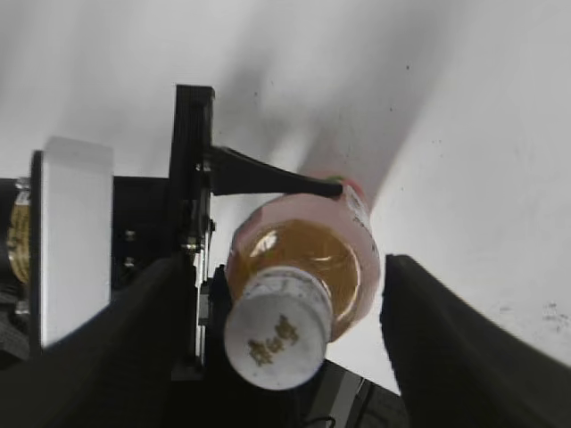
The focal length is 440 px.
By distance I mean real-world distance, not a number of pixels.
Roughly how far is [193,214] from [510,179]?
223 millimetres

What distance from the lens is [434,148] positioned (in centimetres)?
31.4

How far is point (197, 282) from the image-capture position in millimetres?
237

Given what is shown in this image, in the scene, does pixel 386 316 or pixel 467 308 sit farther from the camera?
pixel 386 316

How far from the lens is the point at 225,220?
35.0cm

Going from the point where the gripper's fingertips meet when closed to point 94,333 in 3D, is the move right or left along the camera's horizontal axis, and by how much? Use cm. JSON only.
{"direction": "left", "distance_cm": 3.4}

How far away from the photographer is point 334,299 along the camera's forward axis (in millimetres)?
155

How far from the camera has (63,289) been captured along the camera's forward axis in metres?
0.147

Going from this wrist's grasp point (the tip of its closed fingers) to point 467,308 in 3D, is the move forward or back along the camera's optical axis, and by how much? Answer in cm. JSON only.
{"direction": "back", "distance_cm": 3.1}

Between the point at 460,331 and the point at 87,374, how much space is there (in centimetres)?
6.4

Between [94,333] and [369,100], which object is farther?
[369,100]

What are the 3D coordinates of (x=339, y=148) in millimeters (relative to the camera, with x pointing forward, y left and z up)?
(327, -38, 37)

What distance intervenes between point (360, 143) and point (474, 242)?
0.358 feet

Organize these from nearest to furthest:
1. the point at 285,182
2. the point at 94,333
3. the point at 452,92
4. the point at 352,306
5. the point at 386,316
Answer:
the point at 94,333 → the point at 386,316 → the point at 352,306 → the point at 285,182 → the point at 452,92

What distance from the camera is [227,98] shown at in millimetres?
336

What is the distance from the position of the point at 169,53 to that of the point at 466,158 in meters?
0.234

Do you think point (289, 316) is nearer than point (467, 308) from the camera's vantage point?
No

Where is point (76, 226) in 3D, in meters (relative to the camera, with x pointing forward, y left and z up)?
(0.147, 0.070, -0.010)

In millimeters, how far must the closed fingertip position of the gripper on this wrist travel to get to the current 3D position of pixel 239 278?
48

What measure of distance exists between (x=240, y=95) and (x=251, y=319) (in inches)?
9.51

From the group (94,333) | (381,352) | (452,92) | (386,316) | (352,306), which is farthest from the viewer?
(381,352)

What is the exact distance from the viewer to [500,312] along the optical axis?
0.325 meters

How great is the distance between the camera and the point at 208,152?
218 mm

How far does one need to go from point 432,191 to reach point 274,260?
0.640 ft

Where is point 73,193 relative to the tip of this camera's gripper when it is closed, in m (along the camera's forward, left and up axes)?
(0.024, 0.070, 0.027)

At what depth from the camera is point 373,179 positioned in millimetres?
326

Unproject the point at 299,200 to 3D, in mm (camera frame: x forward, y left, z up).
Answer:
(180, -5, -1)
